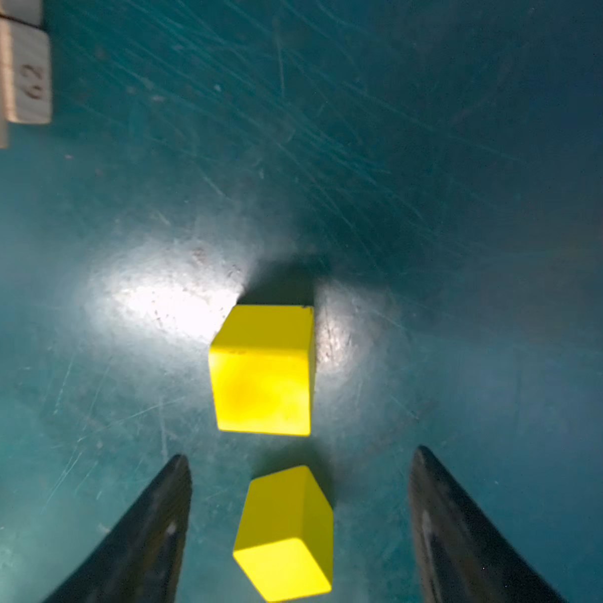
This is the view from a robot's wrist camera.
### From the wrist camera's point of view, how high or low is the yellow cube at (286, 538) relative to the gripper's aim? Round it.
5cm down

### how far do the fingers have to go forward to get to the yellow cube at (286, 538)
Round it.
about 1cm

